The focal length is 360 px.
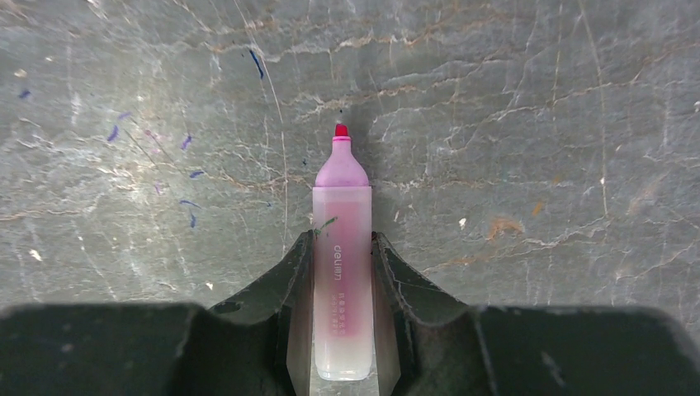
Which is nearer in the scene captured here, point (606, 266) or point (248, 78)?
point (248, 78)

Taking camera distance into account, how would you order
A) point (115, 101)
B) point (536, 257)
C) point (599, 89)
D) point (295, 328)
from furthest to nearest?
1. point (536, 257)
2. point (599, 89)
3. point (115, 101)
4. point (295, 328)

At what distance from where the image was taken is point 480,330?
0.038 metres

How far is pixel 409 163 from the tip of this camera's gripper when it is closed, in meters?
0.044

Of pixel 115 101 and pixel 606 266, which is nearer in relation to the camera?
pixel 115 101

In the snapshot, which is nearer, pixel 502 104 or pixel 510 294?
pixel 502 104

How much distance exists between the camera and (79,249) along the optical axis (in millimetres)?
153

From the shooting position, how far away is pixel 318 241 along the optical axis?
0.141m

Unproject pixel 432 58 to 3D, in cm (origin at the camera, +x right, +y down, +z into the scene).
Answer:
(3.4, -5.7, 14.5)

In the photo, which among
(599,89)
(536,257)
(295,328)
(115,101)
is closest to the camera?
(295,328)

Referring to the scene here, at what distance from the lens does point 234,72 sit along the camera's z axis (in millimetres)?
138

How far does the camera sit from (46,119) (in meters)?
0.135

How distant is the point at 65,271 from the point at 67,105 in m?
0.073

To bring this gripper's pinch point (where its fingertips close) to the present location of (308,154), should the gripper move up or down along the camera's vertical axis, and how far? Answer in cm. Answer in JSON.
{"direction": "up", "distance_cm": 3.6}

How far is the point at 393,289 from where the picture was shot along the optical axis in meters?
0.088

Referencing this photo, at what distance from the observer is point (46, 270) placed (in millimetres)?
154

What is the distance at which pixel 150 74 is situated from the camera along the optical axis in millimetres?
134

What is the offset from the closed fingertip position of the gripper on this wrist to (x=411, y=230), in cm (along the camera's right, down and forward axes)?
(3.1, -0.2, 1.9)

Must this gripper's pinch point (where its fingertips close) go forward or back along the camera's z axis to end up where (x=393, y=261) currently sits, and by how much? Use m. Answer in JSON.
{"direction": "back", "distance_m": 0.040}

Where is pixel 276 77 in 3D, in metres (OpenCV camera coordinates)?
(-0.028, -0.048, 0.140)

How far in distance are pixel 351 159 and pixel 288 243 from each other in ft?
0.170

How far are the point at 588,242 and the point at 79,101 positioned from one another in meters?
0.240

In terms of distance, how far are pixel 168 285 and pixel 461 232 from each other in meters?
0.139

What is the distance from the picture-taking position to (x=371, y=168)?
157mm

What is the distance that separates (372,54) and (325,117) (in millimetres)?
31

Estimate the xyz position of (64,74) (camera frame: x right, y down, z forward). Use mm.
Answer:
(-105, -46, 131)
